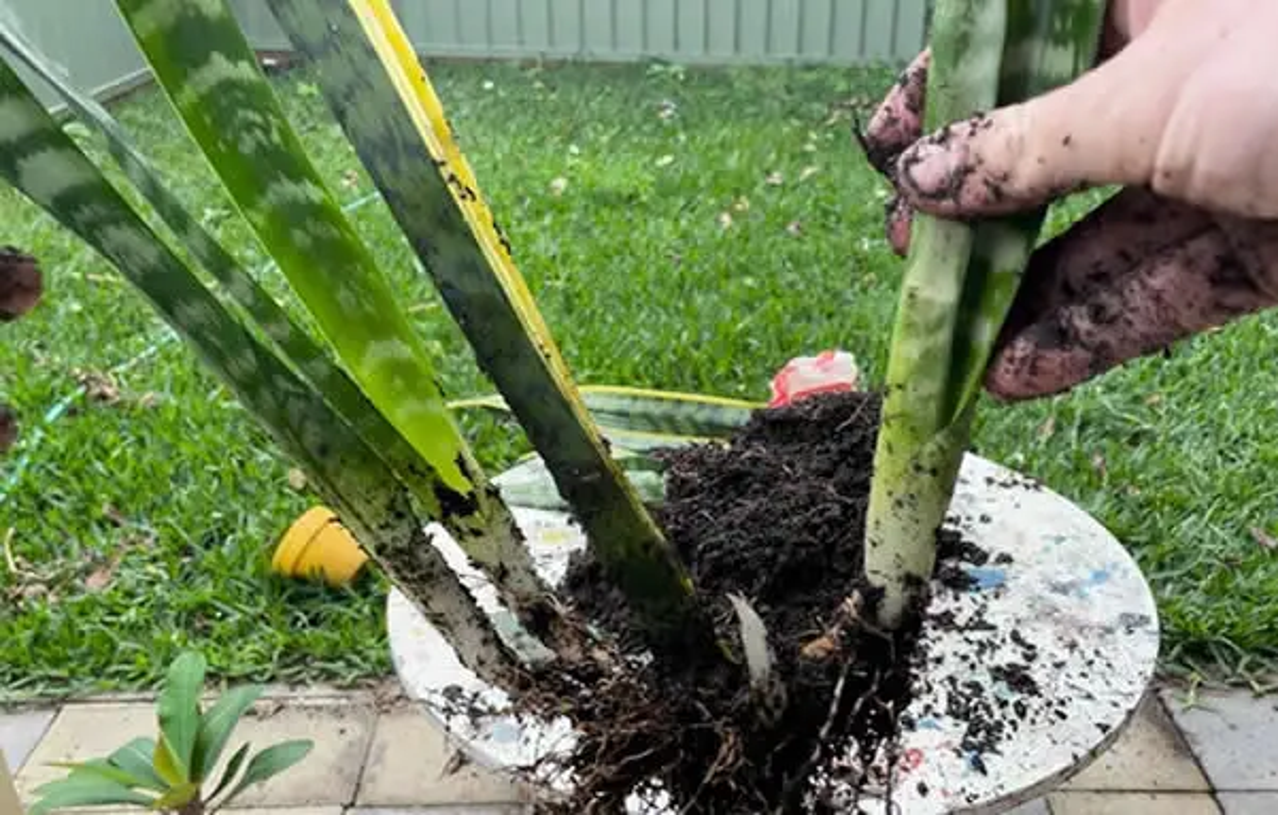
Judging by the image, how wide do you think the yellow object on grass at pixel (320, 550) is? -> 0.3 ft.
